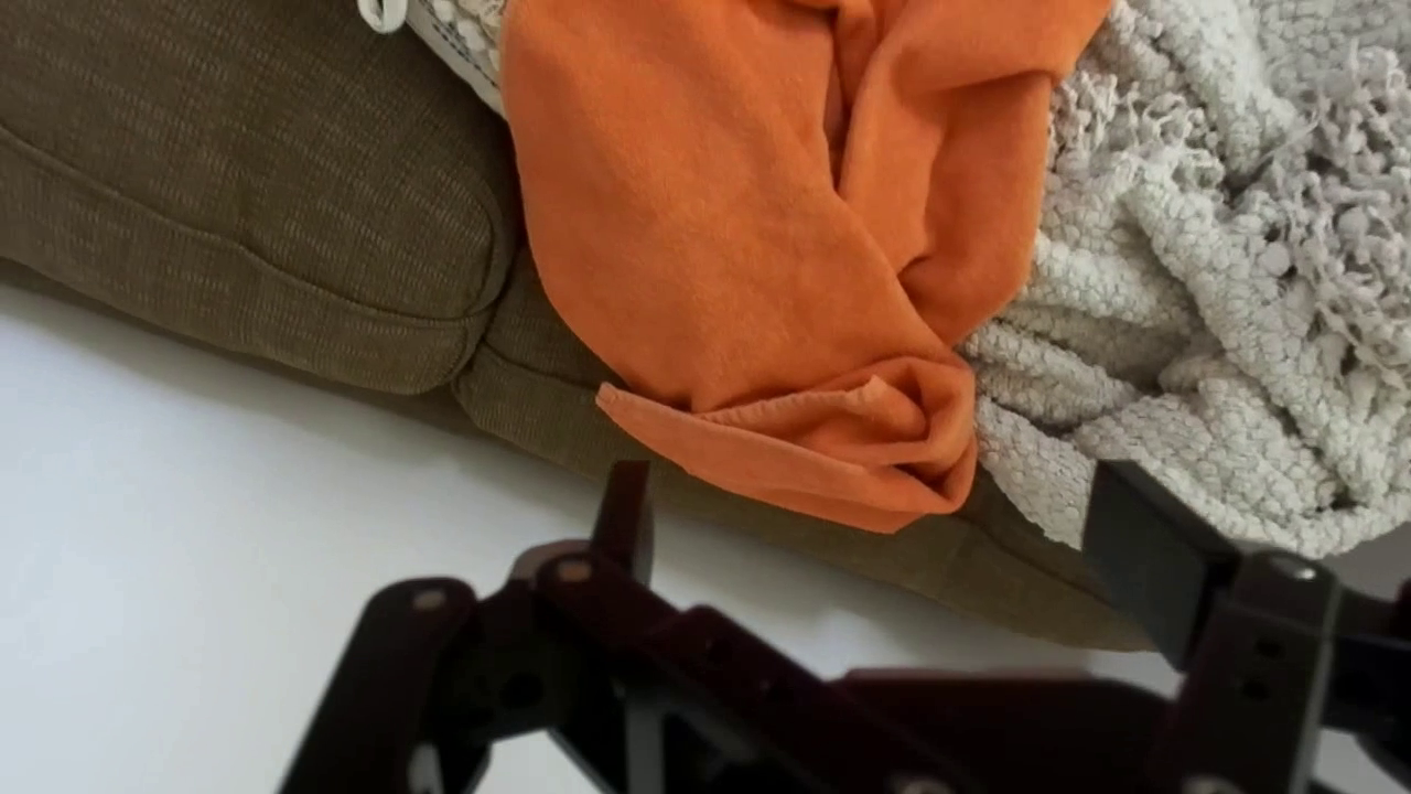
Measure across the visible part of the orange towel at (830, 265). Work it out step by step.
Physical size: about 30.0 cm
Opposite edges: (538, 265), (1026, 265)
Size in pixels = 1026 - 538 = 488 px
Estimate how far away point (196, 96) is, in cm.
45.0
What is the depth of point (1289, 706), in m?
0.08
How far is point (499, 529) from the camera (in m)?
0.69
